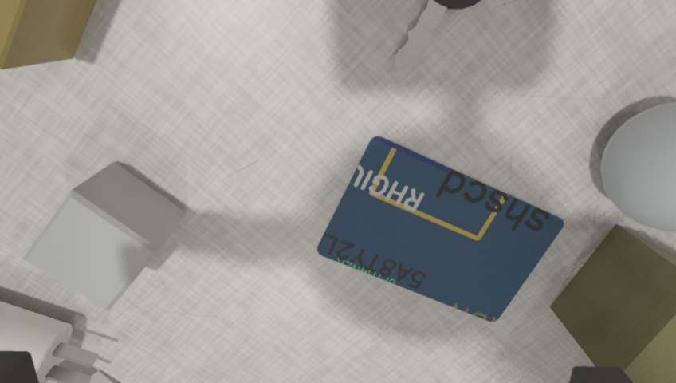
forward TCP travel left to the card (millimetres) = 91
the plug distance along gripper axis (millimetres) = 64
the block at column 104, row 234 sideways correction (millimetres; positive means left) = +67
pixel column 652, row 17 sideways correction (millimetres; count left as positive) = -112
the card left-right relation to gripper = right
closest to end effector among pixel column 286, row 218 and the cube at column 625, row 307 = pixel column 286, row 218
